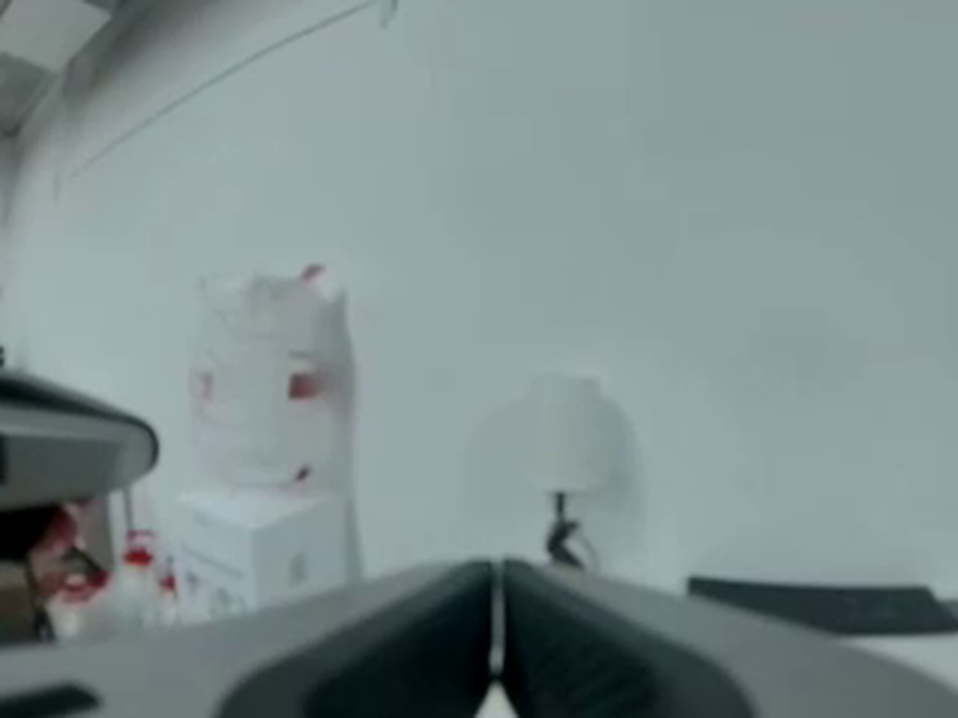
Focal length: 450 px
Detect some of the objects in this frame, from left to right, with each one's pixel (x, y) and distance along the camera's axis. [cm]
- white cardboard box: [235, 551], 76.5 cm
- white plastic bag: [267, 351], 87.8 cm
- white table lamp: [570, 423], 68.2 cm

